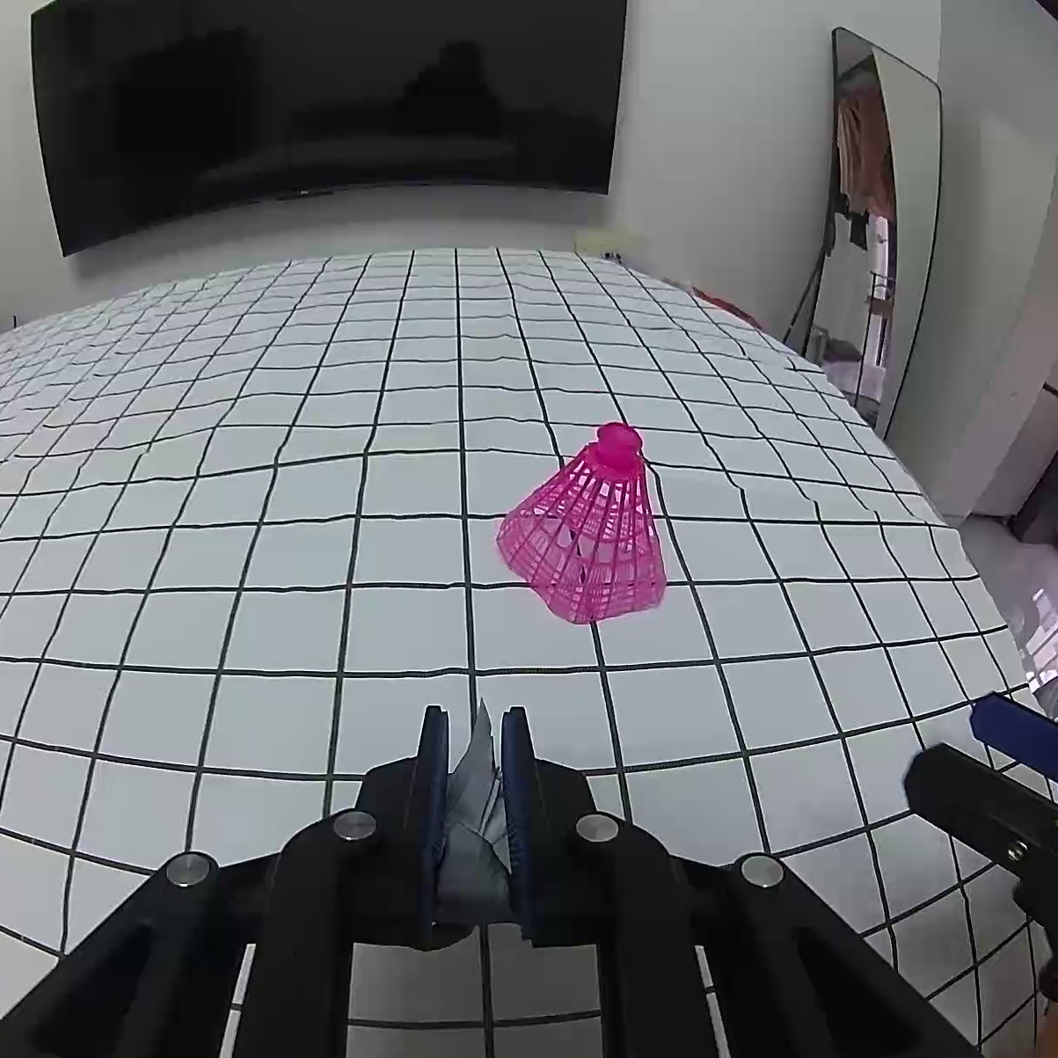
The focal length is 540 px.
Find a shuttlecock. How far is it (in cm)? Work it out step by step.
Location: (585, 536)
Endpoints: (564, 465), (592, 624)
Apparent span = √((592 − 564)² + (624 − 465)²) = 161 px
Actual span ≈ 6.1 cm
Distance from the camera = focal length × actual span / apparent span = 540 × 6.1 / 161 = 20.5 cm
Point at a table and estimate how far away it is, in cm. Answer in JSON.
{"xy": [123, 544], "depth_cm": 22.2}
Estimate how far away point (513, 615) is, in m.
0.203
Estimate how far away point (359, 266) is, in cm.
47.9
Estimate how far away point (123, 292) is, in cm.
109.6
